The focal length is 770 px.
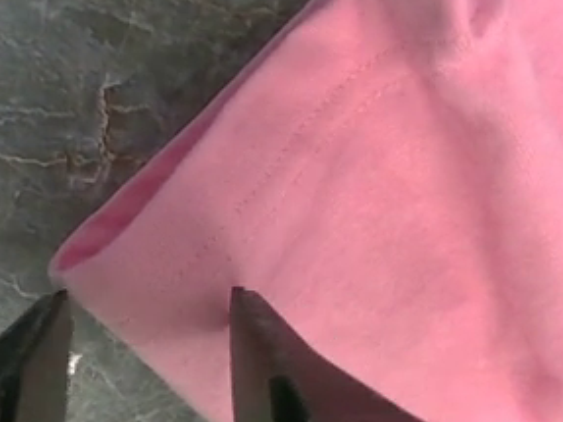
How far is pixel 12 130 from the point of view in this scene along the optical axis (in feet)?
0.471

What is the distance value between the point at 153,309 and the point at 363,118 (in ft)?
0.189

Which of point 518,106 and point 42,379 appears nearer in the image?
point 42,379

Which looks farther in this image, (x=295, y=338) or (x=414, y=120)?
(x=414, y=120)

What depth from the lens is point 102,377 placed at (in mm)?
164

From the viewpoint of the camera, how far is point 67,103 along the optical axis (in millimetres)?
147

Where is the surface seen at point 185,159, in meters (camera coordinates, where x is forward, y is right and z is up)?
(0.146, -0.018, 0.010)

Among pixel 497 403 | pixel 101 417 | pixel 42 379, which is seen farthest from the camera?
pixel 497 403

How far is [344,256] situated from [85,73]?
6.6 centimetres

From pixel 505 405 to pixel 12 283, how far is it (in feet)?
0.397

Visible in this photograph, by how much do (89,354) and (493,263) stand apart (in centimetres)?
8.8

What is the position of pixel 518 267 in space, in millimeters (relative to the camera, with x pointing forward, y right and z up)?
(167, 48, -12)

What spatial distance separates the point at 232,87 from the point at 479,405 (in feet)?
0.329

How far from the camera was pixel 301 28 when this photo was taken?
15.2cm

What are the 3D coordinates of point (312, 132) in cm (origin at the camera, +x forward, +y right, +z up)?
(15.7, 0.6, 1.6)

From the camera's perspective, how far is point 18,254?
0.493 ft

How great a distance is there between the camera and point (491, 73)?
0.139m

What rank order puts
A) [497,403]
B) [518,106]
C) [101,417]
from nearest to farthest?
[518,106], [101,417], [497,403]

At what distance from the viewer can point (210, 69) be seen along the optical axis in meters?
0.156

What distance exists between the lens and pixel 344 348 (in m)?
0.174

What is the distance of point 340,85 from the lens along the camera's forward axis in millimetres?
158

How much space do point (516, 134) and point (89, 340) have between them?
93 millimetres

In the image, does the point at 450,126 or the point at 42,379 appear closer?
the point at 42,379
